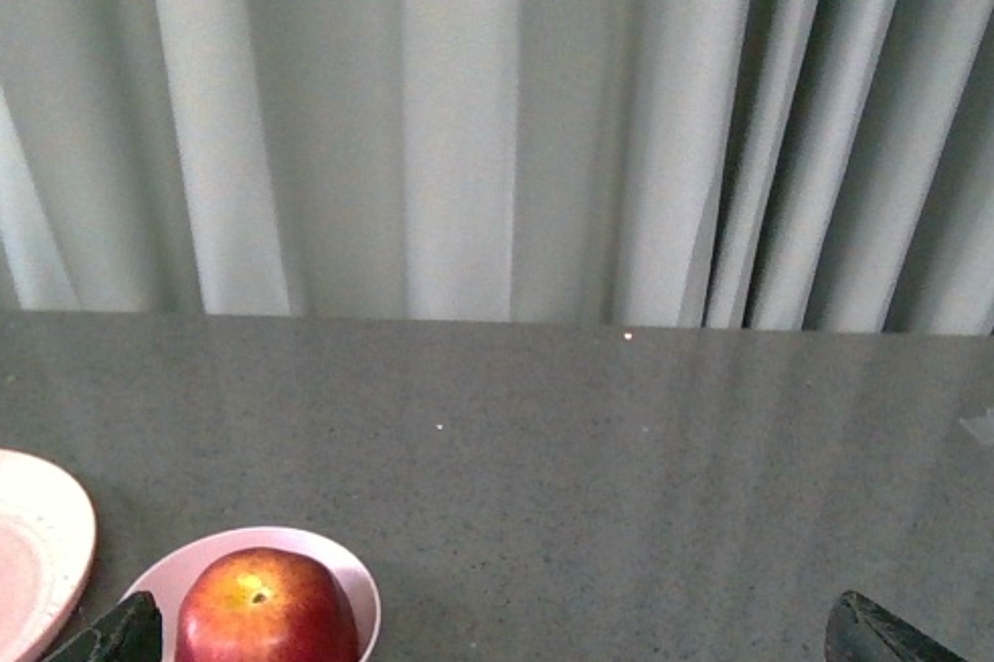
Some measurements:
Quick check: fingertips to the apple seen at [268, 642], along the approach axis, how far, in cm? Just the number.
17.1
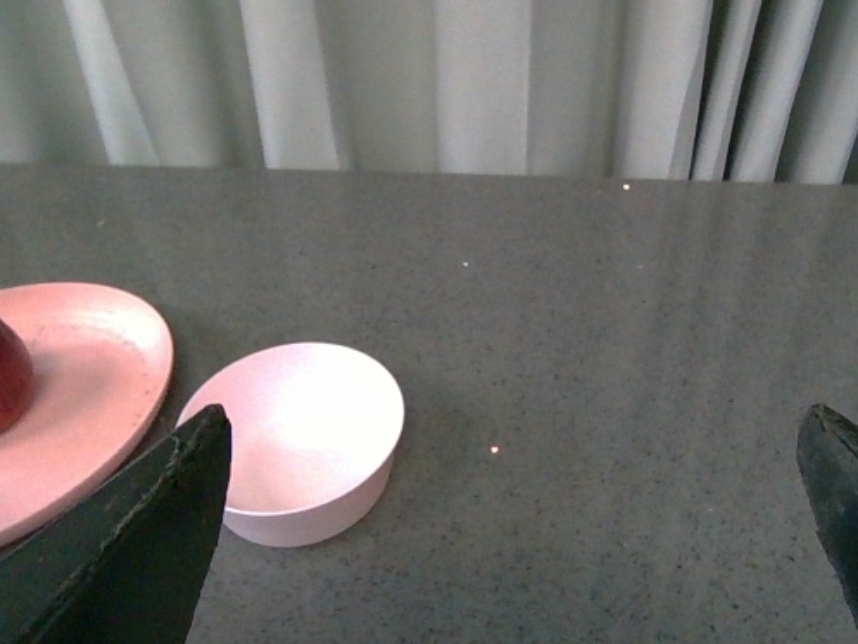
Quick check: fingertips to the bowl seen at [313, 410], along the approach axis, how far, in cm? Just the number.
25.4
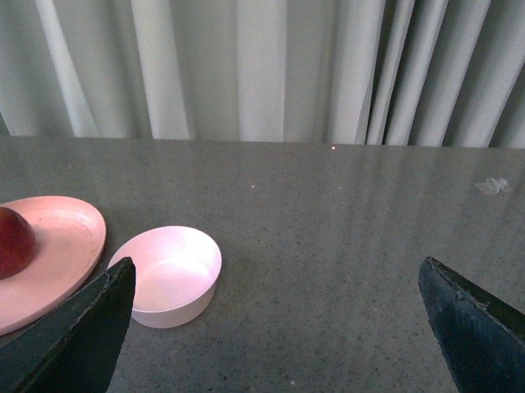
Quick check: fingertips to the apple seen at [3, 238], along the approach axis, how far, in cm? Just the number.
24.0
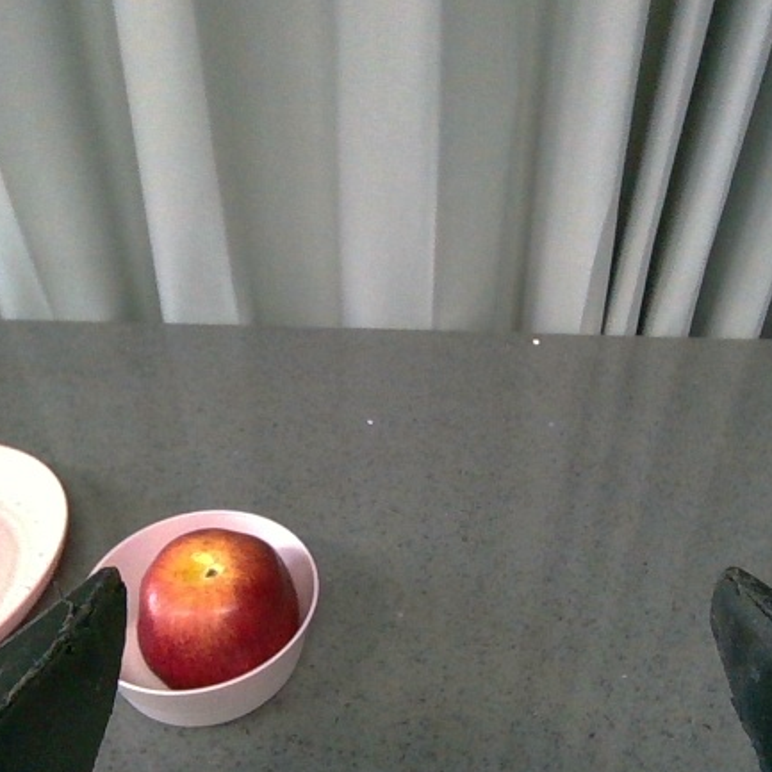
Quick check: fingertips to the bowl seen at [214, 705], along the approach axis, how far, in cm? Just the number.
15.1
